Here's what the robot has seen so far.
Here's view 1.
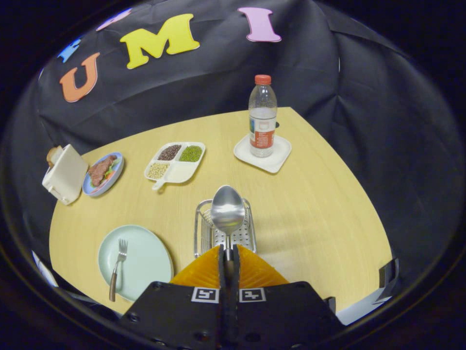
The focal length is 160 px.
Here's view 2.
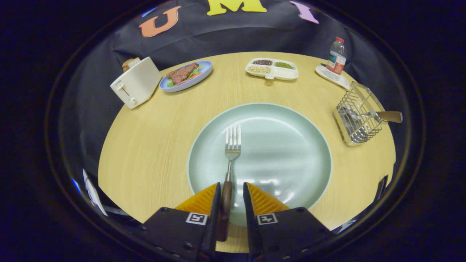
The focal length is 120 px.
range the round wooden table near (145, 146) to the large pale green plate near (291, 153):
290 mm
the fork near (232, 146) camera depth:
176 mm
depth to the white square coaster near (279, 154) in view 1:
391 mm
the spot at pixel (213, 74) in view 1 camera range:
565 mm
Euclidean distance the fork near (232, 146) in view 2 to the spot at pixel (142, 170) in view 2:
198 mm
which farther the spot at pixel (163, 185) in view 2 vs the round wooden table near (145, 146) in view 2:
The round wooden table near (145, 146) in view 2
